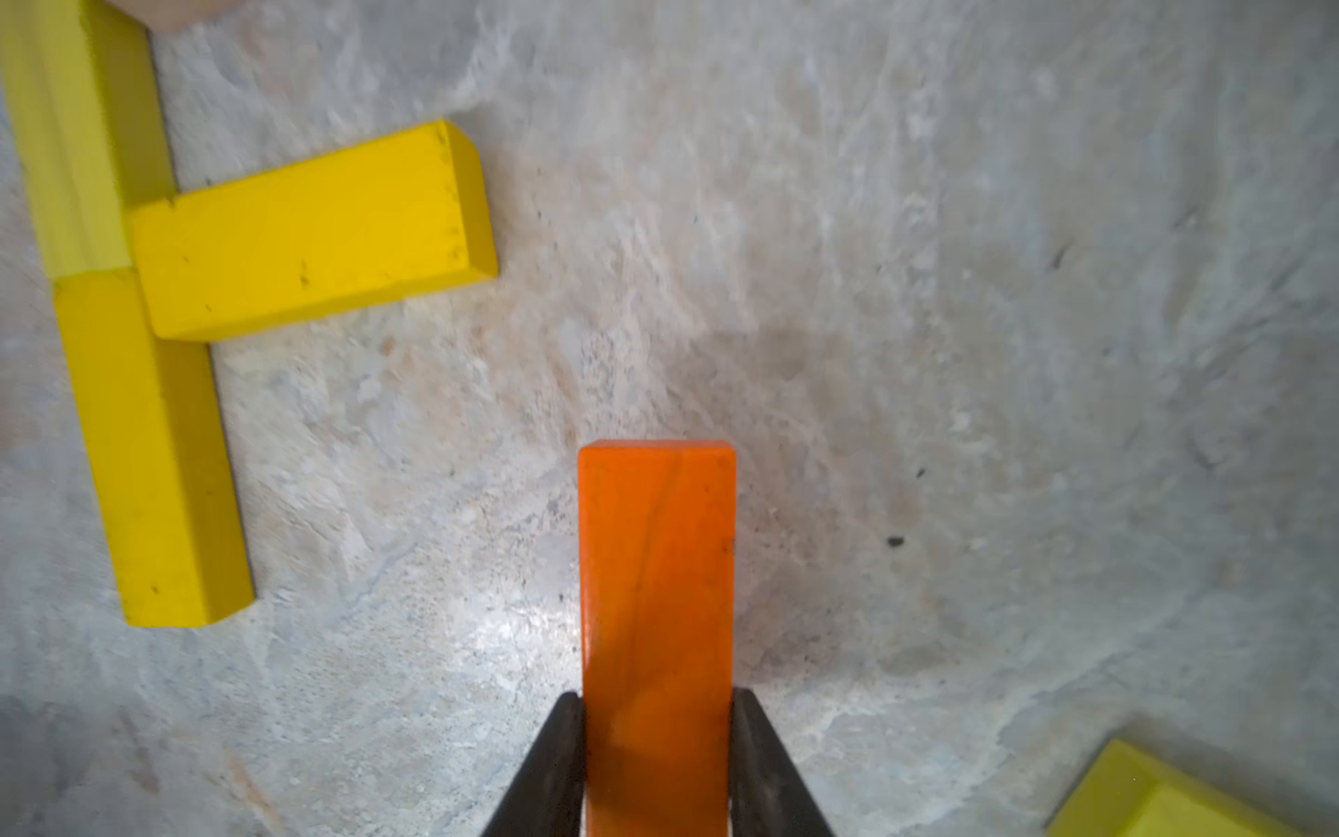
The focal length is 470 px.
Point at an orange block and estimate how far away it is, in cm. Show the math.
Pixel: (630, 588)
Opposite edges: (583, 639), (731, 639)
Apparent size = 731 - 583 = 148 px
Real size ≈ 2.6 cm
Depth = focal length × real size / apparent size = 470 × 2.6 / 148 = 8.3 cm
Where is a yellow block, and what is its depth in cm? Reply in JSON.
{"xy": [141, 379], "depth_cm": 12.5}
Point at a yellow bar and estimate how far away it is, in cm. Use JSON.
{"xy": [95, 172], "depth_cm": 11.8}
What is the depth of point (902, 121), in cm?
10.2
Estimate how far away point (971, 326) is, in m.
0.104
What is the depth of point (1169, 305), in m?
0.099
